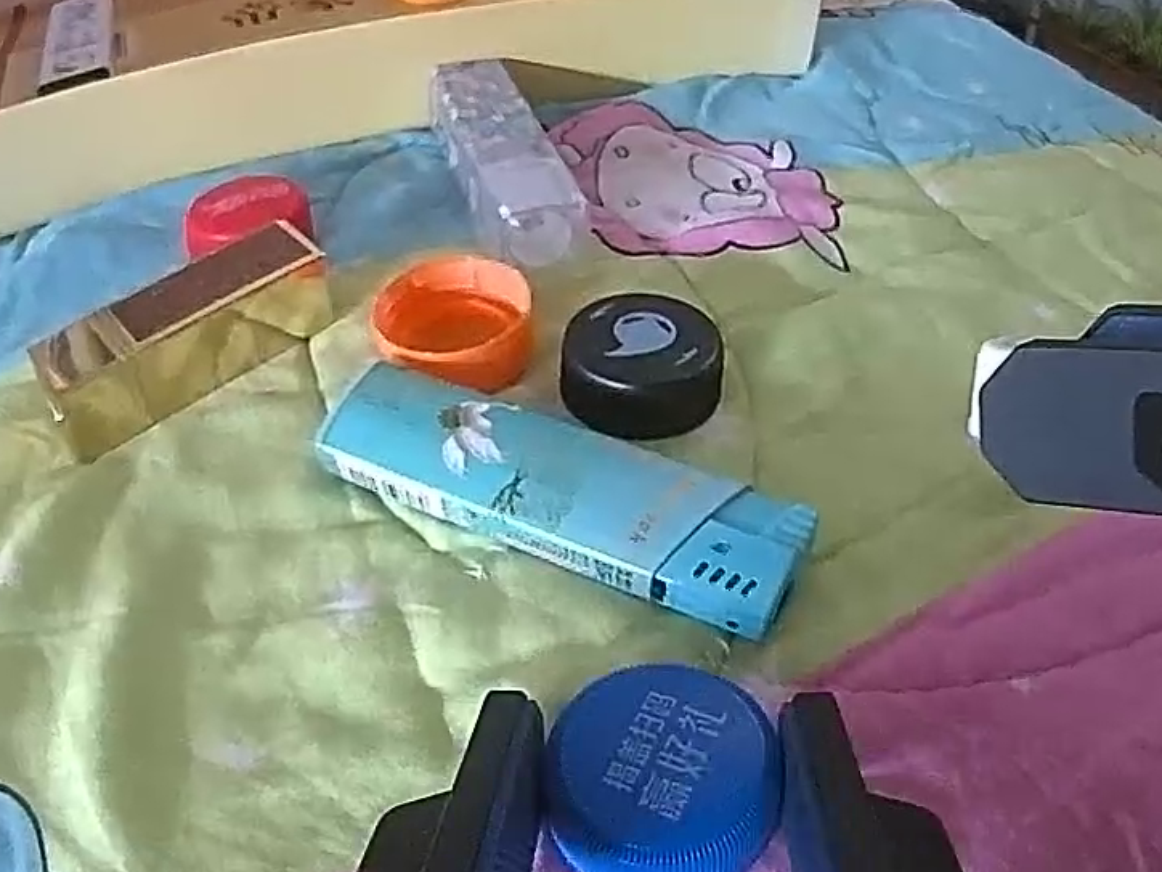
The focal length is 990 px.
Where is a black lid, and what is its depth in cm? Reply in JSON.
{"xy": [636, 354], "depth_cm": 17.5}
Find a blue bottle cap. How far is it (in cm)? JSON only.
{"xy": [663, 773], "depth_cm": 11.6}
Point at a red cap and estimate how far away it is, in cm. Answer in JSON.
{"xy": [235, 207], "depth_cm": 20.2}
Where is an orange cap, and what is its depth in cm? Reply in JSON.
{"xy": [458, 317], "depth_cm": 19.0}
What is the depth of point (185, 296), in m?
0.171
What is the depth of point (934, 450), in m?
0.180
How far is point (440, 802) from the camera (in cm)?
9.8
